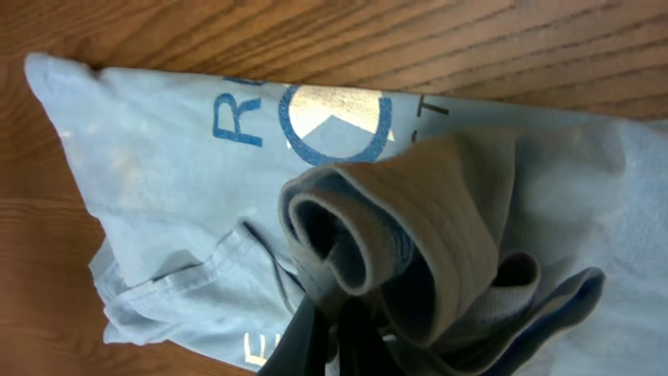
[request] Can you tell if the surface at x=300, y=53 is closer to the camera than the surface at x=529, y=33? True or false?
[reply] False
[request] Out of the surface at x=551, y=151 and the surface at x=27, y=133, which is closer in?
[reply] surface at x=551, y=151
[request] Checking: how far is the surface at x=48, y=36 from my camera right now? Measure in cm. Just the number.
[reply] 26.4
